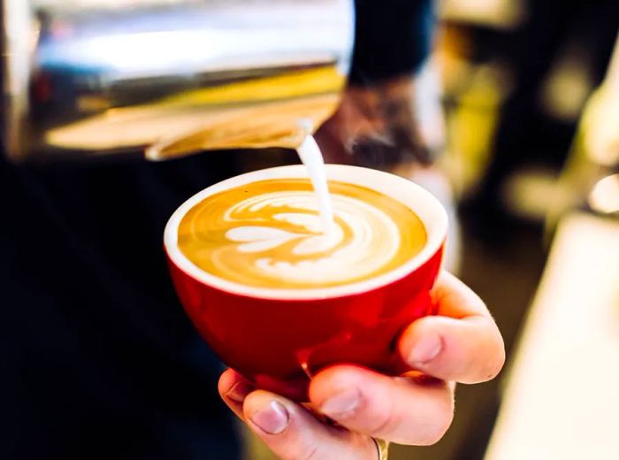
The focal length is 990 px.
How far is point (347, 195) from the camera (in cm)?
39.5
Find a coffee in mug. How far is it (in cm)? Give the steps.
Pixel: (298, 235)
Edge pixels: (178, 235), (425, 235)
Span in pixels = 425 − 178 = 247 px
True span ≈ 9.2 cm
Depth = focal length × true span / span in pixels = 990 × 9.2 / 247 = 36.9 cm
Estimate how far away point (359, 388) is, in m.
0.337
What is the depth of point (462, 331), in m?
0.357
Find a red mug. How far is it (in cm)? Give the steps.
Pixel: (312, 313)
Edge pixels: (195, 326), (439, 265)
Span in pixels = √((439 − 195)² + (326 − 265)²) = 252 px
True span ≈ 8.4 cm
Depth = focal length × true span / span in pixels = 990 × 8.4 / 252 = 33.0 cm
